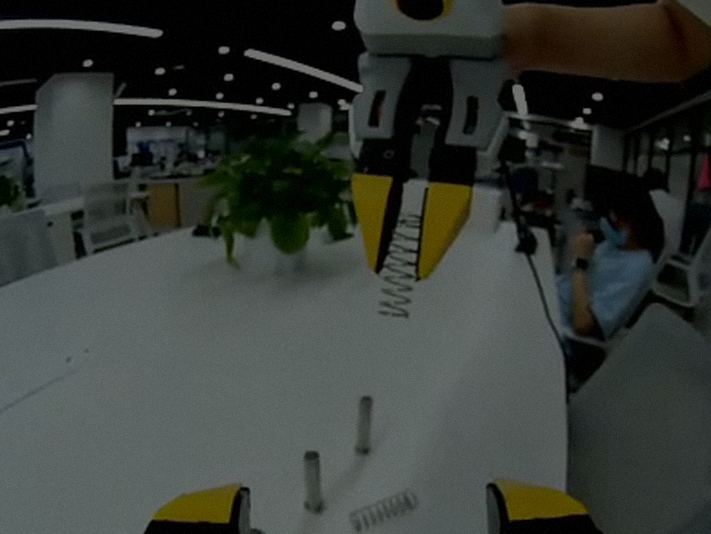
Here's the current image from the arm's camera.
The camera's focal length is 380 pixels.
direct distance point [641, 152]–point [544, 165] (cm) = 172.3
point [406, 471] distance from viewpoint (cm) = 29.7
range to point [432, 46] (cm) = 18.6
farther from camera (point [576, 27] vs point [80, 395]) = point [80, 395]
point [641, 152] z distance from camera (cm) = 450.0
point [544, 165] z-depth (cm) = 502.6
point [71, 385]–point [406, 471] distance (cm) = 41.5
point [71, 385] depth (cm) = 36.8
